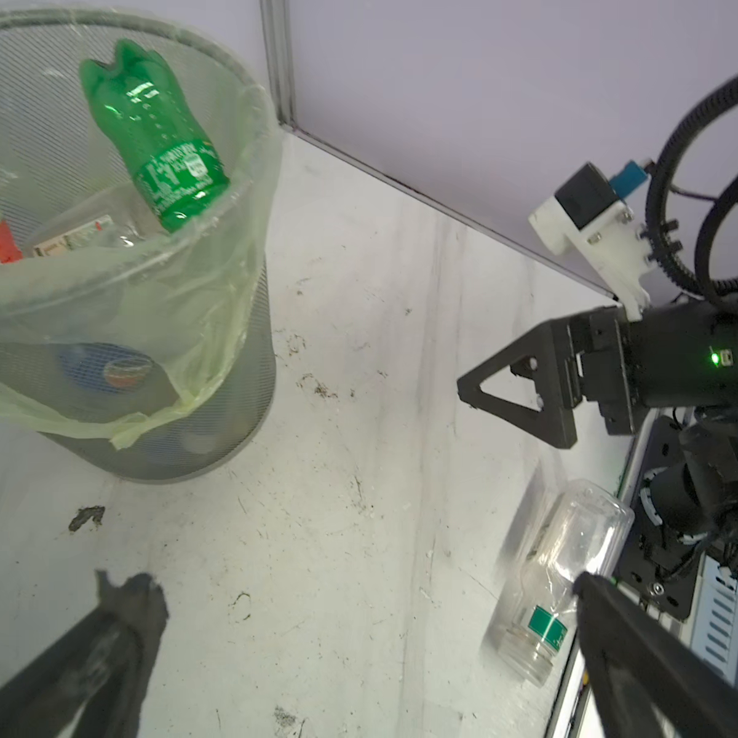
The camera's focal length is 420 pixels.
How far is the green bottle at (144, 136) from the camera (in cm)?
27.5
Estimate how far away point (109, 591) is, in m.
0.366
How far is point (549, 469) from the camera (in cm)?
45.8
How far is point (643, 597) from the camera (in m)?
0.398
